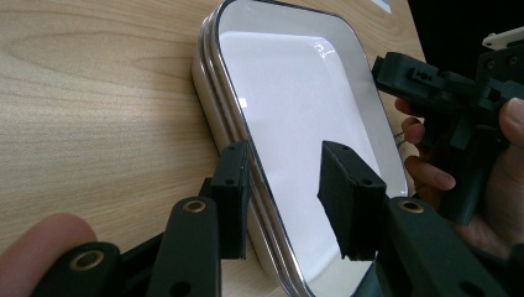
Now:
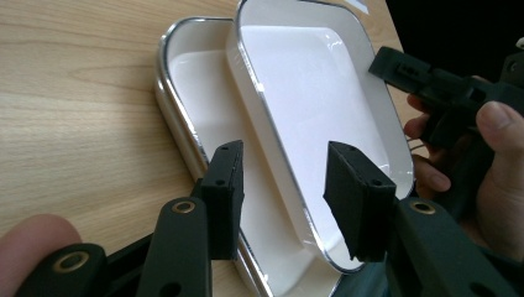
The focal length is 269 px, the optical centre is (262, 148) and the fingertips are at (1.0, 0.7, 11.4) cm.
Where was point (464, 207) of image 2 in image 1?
[476, 203]
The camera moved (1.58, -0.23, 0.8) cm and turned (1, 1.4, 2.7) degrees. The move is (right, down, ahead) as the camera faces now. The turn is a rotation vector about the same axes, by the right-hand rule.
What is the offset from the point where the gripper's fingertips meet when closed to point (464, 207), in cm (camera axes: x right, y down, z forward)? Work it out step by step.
In image 1: (476, 203)
Lens distortion: too large to triangulate
Depth ≈ 21.2 cm
Right of the camera ≈ 16.1 cm
Down from the camera ≈ 4.7 cm
Offset = (right, down, depth) - fingertips = (16.1, 4.7, 21.2) - (1.0, 0.7, 11.4) = (15.1, 4.0, 9.8) cm
Between the fingers? no
